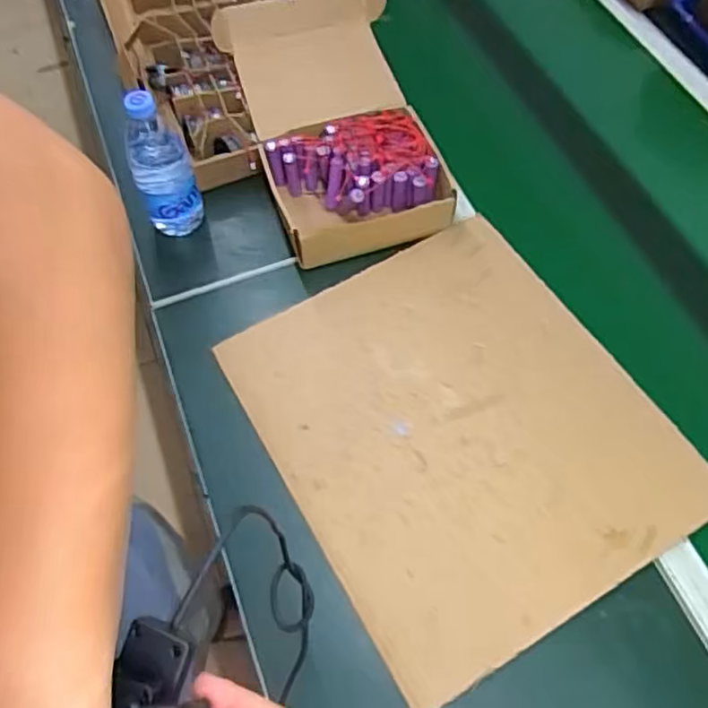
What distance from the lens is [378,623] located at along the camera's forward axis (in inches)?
25.92

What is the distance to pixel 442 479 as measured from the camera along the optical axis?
0.718m

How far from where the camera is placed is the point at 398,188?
33.85 inches

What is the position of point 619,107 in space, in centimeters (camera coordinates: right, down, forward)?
(56.8, -52.6, 144.9)

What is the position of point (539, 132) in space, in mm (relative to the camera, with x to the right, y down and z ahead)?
(384, -461, 1407)

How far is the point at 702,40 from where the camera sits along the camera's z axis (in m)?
1.102

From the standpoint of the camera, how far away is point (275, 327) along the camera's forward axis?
2.680ft

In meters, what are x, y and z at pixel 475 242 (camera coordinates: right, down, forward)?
(0.157, -0.144, 0.877)

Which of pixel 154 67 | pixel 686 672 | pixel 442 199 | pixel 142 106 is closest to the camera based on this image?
pixel 686 672

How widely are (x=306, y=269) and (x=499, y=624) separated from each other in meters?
0.471

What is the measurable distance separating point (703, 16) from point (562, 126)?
321 mm

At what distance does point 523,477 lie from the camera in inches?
28.04

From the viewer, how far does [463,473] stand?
719 millimetres

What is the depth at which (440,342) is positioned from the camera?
2.643 ft

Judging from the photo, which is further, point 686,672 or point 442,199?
point 442,199

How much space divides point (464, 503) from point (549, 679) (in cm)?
17.8

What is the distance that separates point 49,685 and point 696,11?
127.0 centimetres

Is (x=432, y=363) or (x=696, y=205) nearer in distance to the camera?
(x=432, y=363)

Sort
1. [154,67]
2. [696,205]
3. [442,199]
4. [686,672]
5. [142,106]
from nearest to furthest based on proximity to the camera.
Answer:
[686,672] → [142,106] → [442,199] → [154,67] → [696,205]

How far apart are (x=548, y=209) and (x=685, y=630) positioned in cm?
101.9

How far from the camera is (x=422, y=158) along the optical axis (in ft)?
2.812

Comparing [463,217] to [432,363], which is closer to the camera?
[432,363]

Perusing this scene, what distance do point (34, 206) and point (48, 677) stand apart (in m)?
0.183
